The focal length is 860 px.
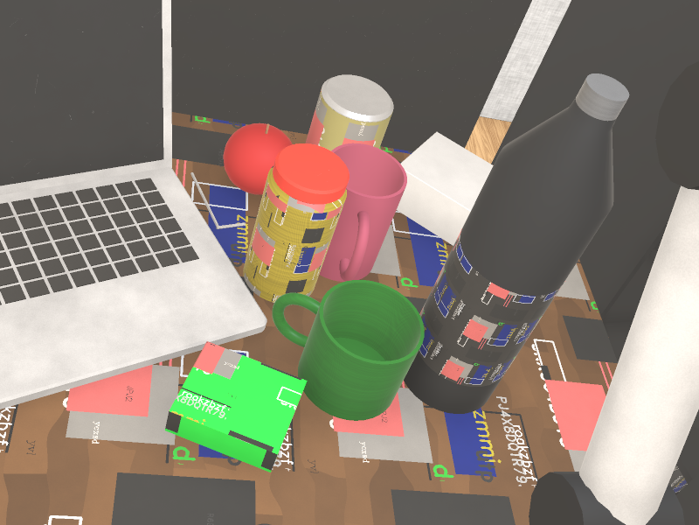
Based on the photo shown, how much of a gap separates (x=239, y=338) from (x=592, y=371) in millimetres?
341

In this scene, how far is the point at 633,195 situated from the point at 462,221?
779 millimetres

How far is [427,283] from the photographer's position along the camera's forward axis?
2.773ft

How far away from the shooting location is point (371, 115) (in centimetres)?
82.5

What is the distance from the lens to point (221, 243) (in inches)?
31.80

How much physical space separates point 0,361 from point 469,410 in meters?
0.383

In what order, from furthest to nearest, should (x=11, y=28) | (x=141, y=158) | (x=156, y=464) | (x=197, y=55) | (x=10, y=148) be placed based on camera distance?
1. (x=197, y=55)
2. (x=141, y=158)
3. (x=10, y=148)
4. (x=11, y=28)
5. (x=156, y=464)

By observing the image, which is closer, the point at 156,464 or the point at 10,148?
the point at 156,464

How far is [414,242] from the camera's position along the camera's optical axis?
2.896ft

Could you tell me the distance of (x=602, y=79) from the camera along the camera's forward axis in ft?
1.853

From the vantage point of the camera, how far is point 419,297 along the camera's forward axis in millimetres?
829

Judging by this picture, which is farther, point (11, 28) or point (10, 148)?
point (10, 148)

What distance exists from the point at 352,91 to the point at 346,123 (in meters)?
0.041

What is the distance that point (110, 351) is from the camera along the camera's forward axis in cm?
67.6

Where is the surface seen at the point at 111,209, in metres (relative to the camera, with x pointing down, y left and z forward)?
(-0.048, 0.217, 0.782)

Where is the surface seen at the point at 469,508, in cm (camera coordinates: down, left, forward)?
(19.4, -9.5, 67.8)

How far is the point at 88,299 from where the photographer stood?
0.706m

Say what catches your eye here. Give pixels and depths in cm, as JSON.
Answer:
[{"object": "hex key", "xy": [210, 210], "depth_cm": 83.1}, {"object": "jar", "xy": [295, 220], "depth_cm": 69.7}, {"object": "mug", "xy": [363, 211], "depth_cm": 75.0}]
